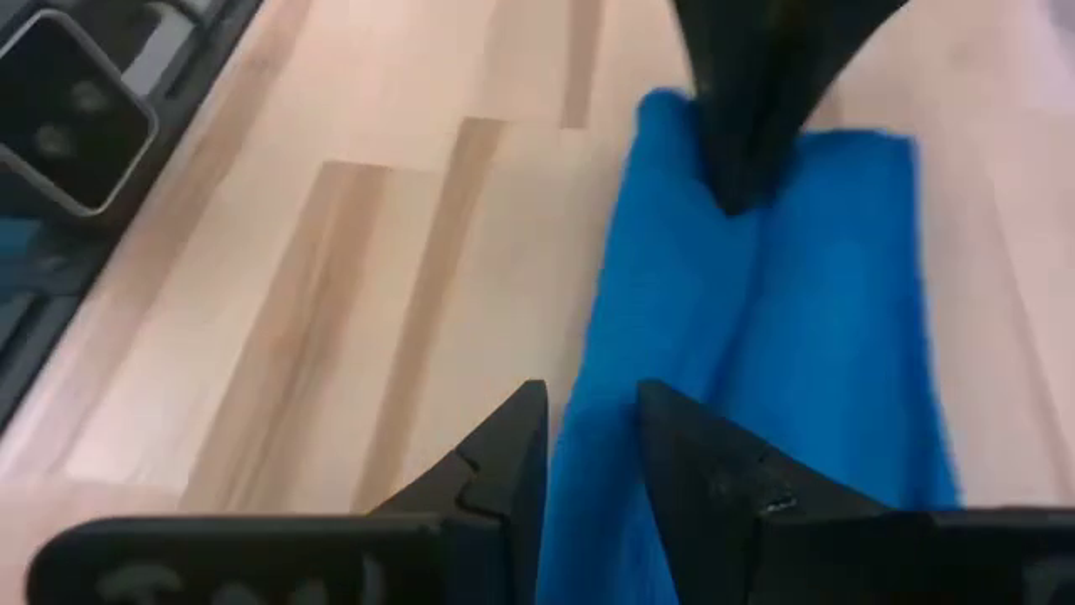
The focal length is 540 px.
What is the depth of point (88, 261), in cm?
15.8
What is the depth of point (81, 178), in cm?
14.8
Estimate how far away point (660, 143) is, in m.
0.161
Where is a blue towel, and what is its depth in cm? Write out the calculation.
Location: (760, 305)
Edges: (587, 345), (929, 385)
Span in the image = √((929 - 587)² + (385 - 345)²) = 344 px
Actual span ≈ 8.6 cm
Depth = focal length · actual span / span in the image = 540 · 8.6 / 344 = 13.5 cm
